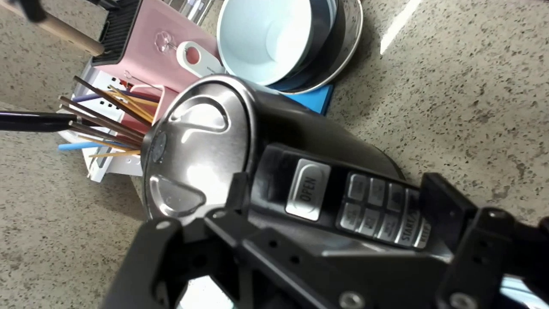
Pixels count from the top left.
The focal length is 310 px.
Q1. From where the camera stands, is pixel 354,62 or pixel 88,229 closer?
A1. pixel 354,62

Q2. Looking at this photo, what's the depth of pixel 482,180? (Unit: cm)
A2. 31.1

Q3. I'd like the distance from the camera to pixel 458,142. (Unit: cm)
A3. 33.3

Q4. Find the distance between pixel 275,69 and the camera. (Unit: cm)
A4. 45.7

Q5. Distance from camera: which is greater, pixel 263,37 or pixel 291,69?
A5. pixel 263,37

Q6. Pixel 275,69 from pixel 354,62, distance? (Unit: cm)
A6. 11.2

